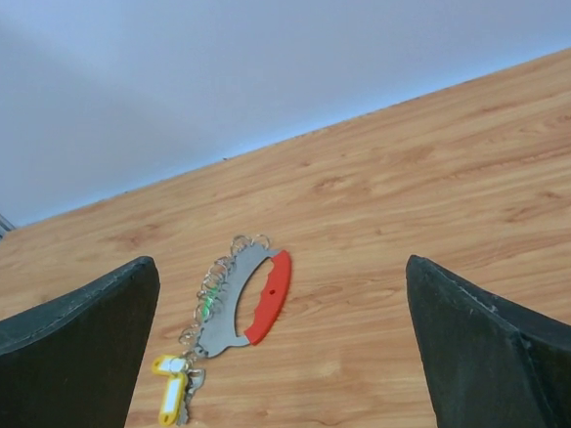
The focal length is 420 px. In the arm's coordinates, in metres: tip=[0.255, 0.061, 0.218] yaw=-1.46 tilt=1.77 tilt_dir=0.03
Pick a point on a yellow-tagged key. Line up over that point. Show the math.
Yellow-tagged key: pixel (178, 379)
Where the gripper would land: below the picture
Gap right in the picture: about -0.194 m
Gap up in the picture: about 0.111 m
Picture right, in the arm's axes = (cos(yaw), sin(yaw)) = (cos(-1.46), sin(-1.46)) = (0.111, -0.994)
Picture up, in the arm's axes = (-sin(yaw), cos(yaw)) = (0.994, 0.111)
Move = gap right * picture right + gap up * picture up = -0.194 * (0.111, -0.994) + 0.111 * (0.994, 0.111) = (0.089, 0.205) m
Goal = tip + move = (0.255, 0.061) + (0.089, 0.205) = (0.344, 0.266) m
Length of the move = sqrt(0.089^2 + 0.205^2) = 0.223 m
Lined up before the move (within 0.02 m)? 0.223 >= 0.02, so no
